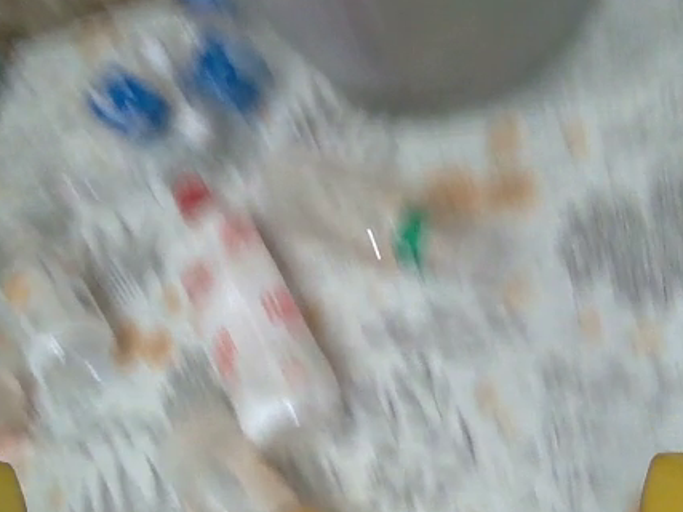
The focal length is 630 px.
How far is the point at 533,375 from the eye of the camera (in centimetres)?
35.0

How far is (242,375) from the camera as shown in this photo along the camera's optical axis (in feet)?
1.281

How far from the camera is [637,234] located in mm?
350

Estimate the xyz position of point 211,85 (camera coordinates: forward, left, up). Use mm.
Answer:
(495, 104, 136)

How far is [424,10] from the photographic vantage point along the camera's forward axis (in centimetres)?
33.2

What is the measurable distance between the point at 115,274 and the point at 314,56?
0.273 metres

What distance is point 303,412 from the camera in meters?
0.360

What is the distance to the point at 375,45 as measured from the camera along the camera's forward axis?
0.361 m

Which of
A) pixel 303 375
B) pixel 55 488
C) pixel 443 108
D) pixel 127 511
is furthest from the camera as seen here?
pixel 55 488

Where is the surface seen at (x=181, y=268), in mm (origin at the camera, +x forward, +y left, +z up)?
(514, 133, -10)

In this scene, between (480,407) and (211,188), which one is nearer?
(480,407)

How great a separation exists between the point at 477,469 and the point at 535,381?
5.8 centimetres

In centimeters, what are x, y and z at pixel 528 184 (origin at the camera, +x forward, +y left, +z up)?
(39.2, -11.7, 4.4)

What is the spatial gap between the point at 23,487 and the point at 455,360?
386 millimetres

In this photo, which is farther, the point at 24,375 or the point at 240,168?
the point at 24,375

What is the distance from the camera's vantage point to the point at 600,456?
0.319 meters

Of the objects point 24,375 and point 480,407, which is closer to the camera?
point 480,407

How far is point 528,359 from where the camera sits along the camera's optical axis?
13.94 inches

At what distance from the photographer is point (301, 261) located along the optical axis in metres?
0.457

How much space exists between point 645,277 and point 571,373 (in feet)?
0.214

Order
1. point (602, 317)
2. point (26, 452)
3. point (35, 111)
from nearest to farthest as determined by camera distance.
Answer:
point (602, 317) < point (26, 452) < point (35, 111)

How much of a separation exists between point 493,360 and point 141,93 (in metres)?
0.387

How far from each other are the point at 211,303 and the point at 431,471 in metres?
0.180
